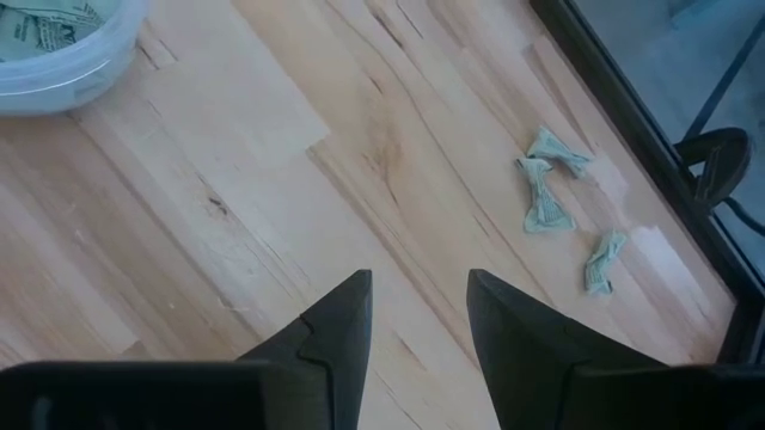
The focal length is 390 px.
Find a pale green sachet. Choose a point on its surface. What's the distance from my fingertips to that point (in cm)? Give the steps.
Where the fingertips would meet: pixel (421, 283), depth ≈ 10.9 cm
Pale green sachet: pixel (548, 219), depth ≈ 26.0 cm
Forward = object depth - fingertip depth = 26.0 - 10.9 = 15.1 cm
Right of the fingertips ≈ 10.0 cm
Down from the fingertips ≈ -1.7 cm
Distance = √(forward² + right² + down²) = √(15.1² + 10.0² + (-1.7)²) = 18.2 cm
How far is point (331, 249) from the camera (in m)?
0.199
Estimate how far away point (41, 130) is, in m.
0.159
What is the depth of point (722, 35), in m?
2.549
